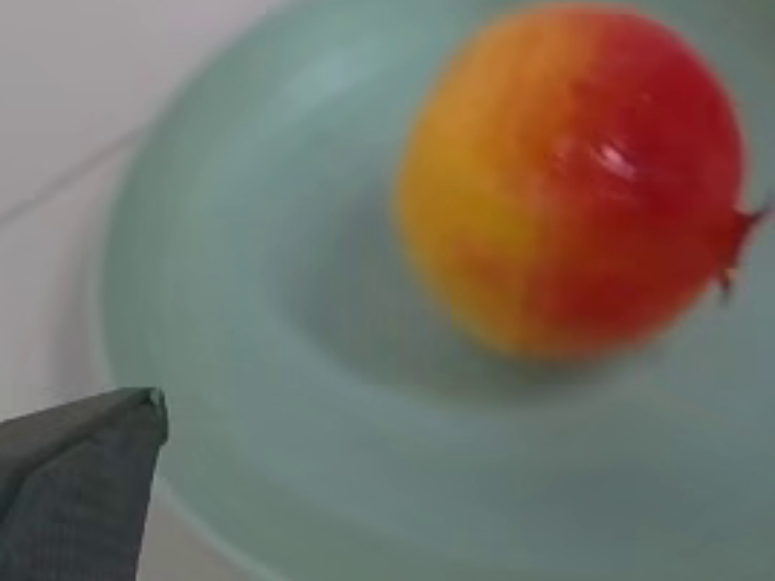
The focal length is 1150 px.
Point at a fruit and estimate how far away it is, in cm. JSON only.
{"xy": [568, 177], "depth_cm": 20.9}
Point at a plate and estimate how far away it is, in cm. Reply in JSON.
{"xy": [397, 544], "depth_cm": 22.3}
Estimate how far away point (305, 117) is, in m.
0.289
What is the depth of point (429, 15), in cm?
30.4
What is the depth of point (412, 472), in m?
0.233
